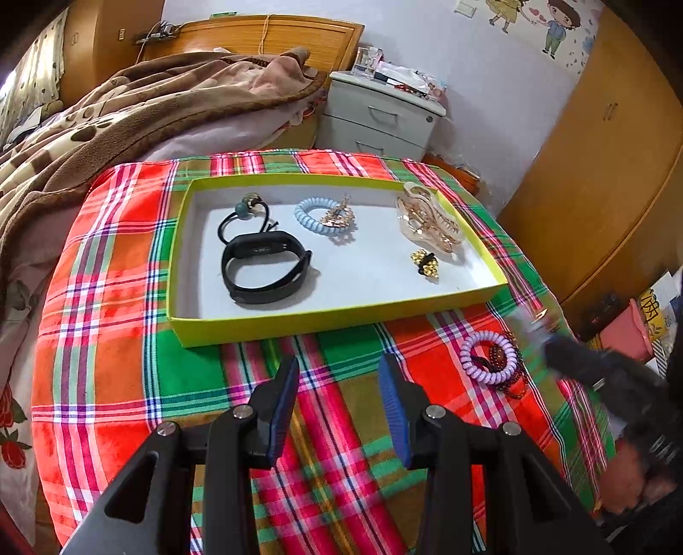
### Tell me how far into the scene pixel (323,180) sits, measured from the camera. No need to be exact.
Roughly 25 centimeters.

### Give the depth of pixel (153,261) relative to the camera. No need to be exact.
Roughly 17 centimeters.

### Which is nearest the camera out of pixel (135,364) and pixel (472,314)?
Pixel (135,364).

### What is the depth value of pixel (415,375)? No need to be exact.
Roughly 17 centimeters.

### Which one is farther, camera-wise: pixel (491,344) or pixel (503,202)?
Pixel (503,202).

